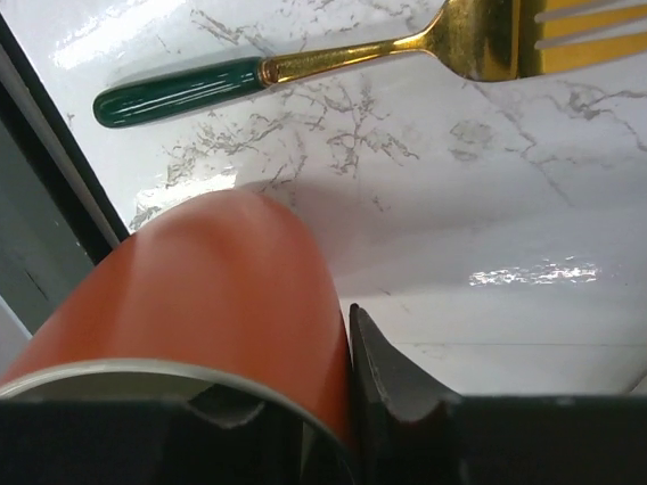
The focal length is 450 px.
[request] Depth comparison between the spot at (210, 376) and the spot at (252, 29): which is farther?
[reply] The spot at (252, 29).
[request] What's farther from the viewpoint: the spot at (342, 93) or the orange cup seen at (201, 289)? If something is missing from the image, reply "missing".
[reply] The spot at (342, 93).
[request] Is a fork visible? Answer yes or no.
[reply] Yes.
[request] In this picture, how far from the camera is the spot at (82, 338)? Round it. Don't use digits.
[reply] Eight centimetres.
